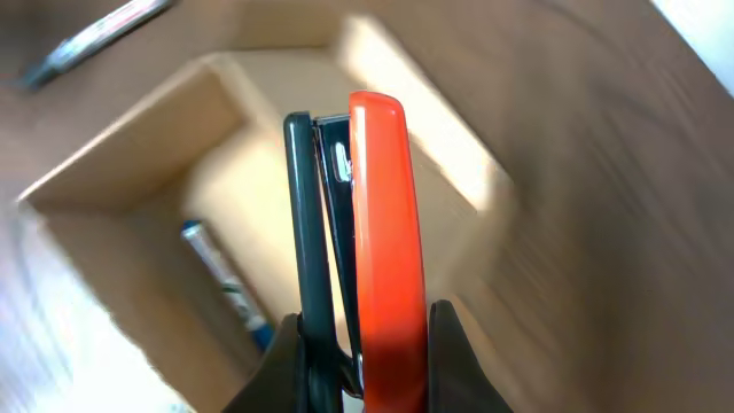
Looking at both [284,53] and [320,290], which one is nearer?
[320,290]

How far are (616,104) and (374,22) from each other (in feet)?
0.785

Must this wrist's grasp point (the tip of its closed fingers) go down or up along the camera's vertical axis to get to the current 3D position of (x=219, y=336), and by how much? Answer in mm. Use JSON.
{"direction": "down", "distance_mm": 69}

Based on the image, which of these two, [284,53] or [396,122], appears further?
[284,53]

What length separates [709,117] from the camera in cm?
35.3

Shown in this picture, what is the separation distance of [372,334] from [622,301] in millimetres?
350

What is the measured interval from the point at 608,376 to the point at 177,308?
358 millimetres

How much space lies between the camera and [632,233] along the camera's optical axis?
33.5 cm

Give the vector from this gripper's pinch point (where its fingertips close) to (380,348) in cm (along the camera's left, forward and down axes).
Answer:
(-0.3, -2.6, -0.8)

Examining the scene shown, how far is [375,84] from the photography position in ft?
1.080

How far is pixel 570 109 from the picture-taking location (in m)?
0.343

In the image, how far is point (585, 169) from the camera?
0.338 m

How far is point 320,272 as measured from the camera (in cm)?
7.7

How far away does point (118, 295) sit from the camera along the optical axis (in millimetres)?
217

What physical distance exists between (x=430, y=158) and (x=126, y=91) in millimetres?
267

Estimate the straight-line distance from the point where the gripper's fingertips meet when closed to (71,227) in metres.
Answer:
0.215

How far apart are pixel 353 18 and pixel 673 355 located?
0.413 metres

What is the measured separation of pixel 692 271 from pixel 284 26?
40.5cm

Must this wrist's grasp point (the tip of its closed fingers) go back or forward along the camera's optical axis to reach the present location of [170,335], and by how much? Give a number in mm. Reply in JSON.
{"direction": "forward", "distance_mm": 141}

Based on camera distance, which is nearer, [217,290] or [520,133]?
[217,290]

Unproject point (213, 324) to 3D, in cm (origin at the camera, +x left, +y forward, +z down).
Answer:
(11.9, 29.4, 9.5)

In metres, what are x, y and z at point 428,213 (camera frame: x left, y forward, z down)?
(-0.056, 0.323, 0.008)

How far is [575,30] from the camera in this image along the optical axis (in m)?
0.352

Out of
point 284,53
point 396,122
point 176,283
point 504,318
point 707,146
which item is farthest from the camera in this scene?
point 707,146

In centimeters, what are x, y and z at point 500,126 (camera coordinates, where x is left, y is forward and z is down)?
(-12.4, 33.6, -7.1)

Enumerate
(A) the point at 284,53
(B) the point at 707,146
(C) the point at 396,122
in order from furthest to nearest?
1. (B) the point at 707,146
2. (A) the point at 284,53
3. (C) the point at 396,122

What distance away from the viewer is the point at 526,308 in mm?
320
